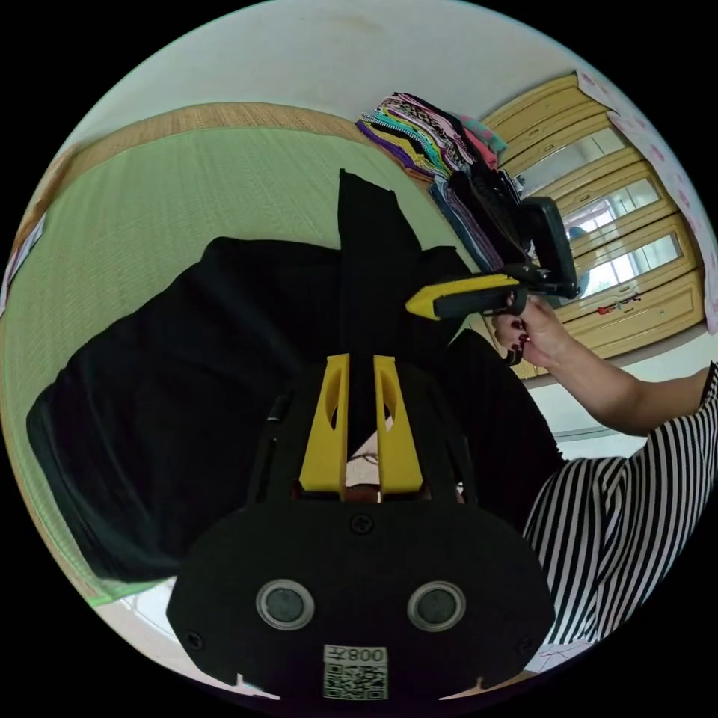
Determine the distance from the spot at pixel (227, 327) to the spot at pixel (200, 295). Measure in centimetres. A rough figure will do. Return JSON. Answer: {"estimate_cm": 5}
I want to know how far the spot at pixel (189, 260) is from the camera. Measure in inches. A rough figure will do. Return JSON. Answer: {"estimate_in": 7}
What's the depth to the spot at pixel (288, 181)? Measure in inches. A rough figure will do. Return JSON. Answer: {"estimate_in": 12}
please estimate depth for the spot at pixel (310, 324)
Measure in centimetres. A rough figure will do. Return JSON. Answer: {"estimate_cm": 24}
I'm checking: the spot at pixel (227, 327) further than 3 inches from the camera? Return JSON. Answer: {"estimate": true}
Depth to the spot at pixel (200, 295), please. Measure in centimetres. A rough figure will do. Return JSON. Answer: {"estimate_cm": 17}
